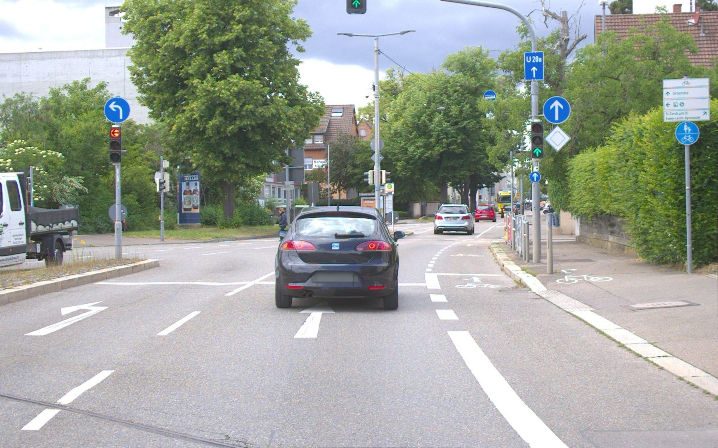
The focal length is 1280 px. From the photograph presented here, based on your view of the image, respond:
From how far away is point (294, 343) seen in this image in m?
14.0

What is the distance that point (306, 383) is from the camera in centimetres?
1095

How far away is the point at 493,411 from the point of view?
31.1 ft

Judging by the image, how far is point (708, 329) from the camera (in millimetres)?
14596

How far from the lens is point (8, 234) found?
26096mm

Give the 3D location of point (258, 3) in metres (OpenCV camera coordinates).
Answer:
(-5.11, -11.21, 66.86)

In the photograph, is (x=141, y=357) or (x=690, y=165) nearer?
(x=141, y=357)

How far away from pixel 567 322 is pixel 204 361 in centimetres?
588

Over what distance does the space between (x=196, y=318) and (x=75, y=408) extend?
7.19 meters

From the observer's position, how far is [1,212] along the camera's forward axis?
84.9 feet

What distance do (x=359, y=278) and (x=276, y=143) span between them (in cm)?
5045

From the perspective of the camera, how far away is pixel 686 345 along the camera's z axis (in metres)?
13.3

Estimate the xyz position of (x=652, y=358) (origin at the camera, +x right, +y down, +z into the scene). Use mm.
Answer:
(2896, 1359, 12538)

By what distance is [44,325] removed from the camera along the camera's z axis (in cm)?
1580

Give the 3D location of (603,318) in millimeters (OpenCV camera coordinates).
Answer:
(3194, 1278, 16574)

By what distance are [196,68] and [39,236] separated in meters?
40.1

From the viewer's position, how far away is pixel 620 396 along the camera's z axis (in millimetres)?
10252

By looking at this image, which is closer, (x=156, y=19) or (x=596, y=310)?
(x=596, y=310)

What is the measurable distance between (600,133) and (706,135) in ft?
76.6

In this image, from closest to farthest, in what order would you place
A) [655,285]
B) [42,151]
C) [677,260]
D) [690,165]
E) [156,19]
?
1. [655,285]
2. [690,165]
3. [677,260]
4. [42,151]
5. [156,19]

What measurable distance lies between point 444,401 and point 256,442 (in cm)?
228

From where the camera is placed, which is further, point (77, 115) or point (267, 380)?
point (77, 115)

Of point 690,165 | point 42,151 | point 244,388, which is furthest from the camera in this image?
point 42,151
